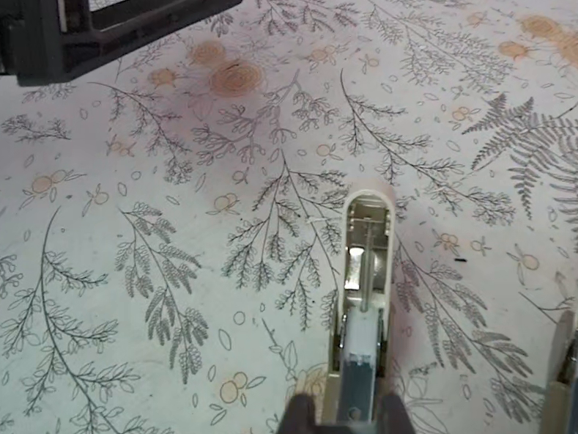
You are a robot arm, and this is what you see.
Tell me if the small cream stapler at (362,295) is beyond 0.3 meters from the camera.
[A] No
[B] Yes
[A] No
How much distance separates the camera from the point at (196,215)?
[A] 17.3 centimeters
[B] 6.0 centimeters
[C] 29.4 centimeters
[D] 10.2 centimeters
[C] 29.4 centimeters
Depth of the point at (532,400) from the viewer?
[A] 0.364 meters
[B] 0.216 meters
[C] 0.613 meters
[B] 0.216 meters
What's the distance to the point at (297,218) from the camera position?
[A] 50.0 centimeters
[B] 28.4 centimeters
[B] 28.4 centimeters
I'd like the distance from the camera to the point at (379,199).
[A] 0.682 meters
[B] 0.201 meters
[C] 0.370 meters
[B] 0.201 meters
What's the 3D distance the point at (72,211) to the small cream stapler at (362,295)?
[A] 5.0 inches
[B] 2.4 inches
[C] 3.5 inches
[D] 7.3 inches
[D] 7.3 inches
